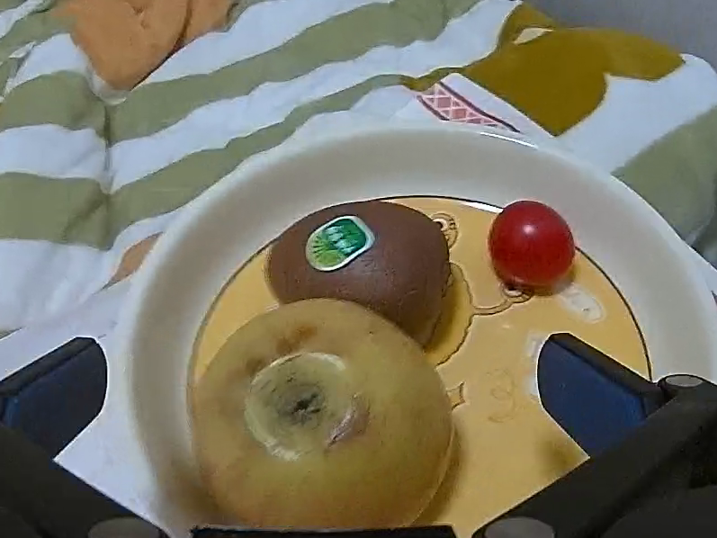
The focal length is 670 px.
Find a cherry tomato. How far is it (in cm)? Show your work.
Pixel: (532, 245)
Edges: (520, 290), (543, 204)
Span in the image = √((543 - 520)² + (290 - 204)²) = 89 px
True span ≈ 3.3 cm
Distance = focal length · true span / span in the image = 670 · 3.3 / 89 = 24.8 cm
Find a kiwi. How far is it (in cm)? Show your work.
Pixel: (363, 273)
Edges: (279, 236), (448, 284)
Span in the image = √((448 - 279)² + (284 - 236)²) = 176 px
True span ≈ 6.0 cm
Distance = focal length · true span / span in the image = 670 · 6.0 / 176 = 22.8 cm
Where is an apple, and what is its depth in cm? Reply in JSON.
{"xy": [323, 414], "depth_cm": 15.5}
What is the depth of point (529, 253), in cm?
23.3
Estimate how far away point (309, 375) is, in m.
0.161
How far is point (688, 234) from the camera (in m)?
0.450
